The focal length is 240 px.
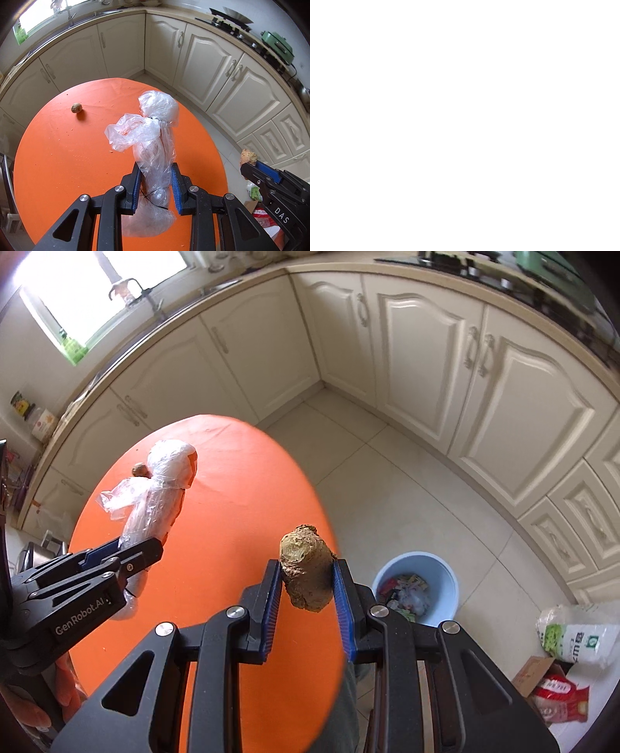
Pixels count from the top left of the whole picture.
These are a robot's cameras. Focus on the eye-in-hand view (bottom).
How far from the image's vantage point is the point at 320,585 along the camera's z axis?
0.359 ft

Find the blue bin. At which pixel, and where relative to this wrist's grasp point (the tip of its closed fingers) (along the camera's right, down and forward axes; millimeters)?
(445, 578), offset (385, 168, 423)

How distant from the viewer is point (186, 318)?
59.3cm

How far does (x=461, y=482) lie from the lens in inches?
33.52

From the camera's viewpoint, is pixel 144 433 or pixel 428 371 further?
pixel 144 433

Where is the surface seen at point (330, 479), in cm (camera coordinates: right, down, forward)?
(11.2, -10.9, 102.1)

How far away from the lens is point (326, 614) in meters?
0.167

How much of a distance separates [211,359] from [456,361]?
0.886m

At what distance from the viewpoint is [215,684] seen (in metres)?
0.043

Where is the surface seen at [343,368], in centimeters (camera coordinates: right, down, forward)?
(18.2, -63.9, 97.7)

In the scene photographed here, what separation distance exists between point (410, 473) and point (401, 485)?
7.0 centimetres

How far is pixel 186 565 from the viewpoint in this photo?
216mm

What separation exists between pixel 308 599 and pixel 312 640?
0.251ft

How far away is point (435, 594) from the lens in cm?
63.1

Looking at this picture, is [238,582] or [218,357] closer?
[238,582]

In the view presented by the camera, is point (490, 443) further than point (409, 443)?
No

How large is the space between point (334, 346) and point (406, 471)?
0.644 meters

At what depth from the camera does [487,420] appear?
54.1cm
